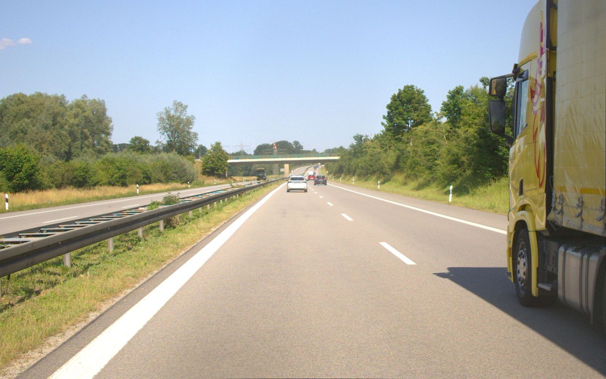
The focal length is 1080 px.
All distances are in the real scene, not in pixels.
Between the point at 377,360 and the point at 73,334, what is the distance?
9.98ft

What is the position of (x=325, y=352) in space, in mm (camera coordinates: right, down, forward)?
(205, 1405, 9192)

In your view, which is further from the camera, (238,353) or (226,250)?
(226,250)

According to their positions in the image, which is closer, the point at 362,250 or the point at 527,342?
the point at 527,342

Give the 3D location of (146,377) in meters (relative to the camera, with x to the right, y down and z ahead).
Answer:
(-1.14, 1.41, 7.99)

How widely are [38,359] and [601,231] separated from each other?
16.1ft

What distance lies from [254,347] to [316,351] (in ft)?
1.84

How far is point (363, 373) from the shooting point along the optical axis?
8218 millimetres

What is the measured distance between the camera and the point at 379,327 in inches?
421

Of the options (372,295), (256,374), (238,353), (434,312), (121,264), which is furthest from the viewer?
(121,264)

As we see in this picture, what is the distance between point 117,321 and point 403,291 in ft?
14.4

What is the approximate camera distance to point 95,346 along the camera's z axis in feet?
30.6

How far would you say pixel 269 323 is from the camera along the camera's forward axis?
10.9m

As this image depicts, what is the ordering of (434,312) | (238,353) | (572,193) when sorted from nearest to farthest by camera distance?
(238,353) < (572,193) < (434,312)

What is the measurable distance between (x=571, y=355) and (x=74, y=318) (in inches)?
194

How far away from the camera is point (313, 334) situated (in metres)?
10.2

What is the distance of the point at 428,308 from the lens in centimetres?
1230

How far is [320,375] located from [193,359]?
1153mm

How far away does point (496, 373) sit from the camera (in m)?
8.27

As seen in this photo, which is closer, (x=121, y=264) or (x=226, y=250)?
(x=121, y=264)

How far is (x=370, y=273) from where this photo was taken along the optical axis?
16.6 m

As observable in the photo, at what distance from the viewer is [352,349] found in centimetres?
937

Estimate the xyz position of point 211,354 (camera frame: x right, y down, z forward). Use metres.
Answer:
(-0.75, 1.40, 9.04)
